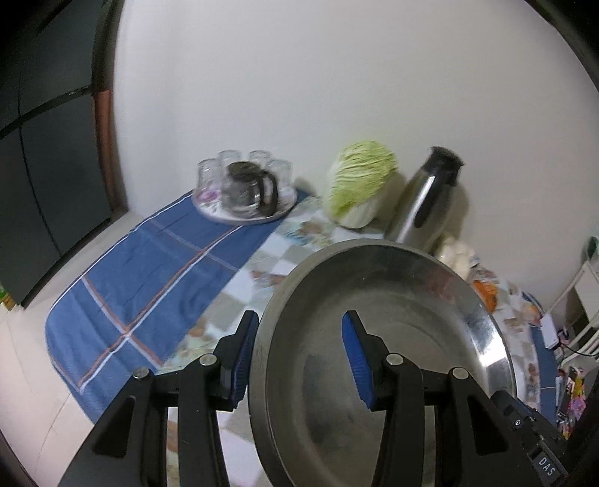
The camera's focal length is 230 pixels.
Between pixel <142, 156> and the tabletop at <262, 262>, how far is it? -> About 36.5 in
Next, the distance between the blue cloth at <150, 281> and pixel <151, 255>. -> About 2.6 in
